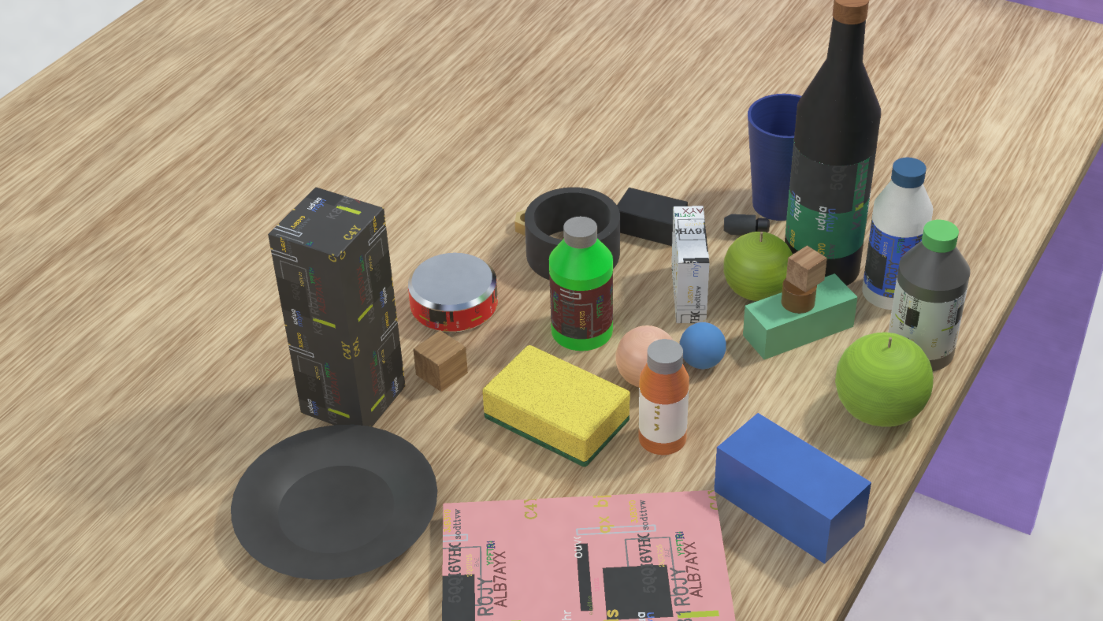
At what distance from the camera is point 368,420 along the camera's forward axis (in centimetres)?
140.2

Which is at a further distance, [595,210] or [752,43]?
[752,43]

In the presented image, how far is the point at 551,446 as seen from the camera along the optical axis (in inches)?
54.41

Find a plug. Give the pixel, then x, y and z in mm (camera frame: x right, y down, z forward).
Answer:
[744, 224], at (194, -87, 1589)

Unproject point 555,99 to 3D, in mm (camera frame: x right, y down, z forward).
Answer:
(4, -239, 1795)

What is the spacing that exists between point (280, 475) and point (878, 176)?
28.21 inches

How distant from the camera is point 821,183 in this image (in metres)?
1.454

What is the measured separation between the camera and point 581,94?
180.2cm

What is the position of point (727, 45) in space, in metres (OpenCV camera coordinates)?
(0.208, -0.314, 1.871)

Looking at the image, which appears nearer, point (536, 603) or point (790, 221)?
point (536, 603)

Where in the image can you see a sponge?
(556, 405)

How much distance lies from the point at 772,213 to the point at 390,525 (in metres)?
0.542

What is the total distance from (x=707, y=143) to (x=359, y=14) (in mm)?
497

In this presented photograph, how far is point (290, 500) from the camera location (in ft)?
4.413

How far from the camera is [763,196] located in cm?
160.6

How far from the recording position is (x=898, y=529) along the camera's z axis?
246.3 centimetres

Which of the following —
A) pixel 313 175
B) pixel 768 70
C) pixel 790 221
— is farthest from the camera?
pixel 768 70

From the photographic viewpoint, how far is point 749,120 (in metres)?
1.562

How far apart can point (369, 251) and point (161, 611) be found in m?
0.335
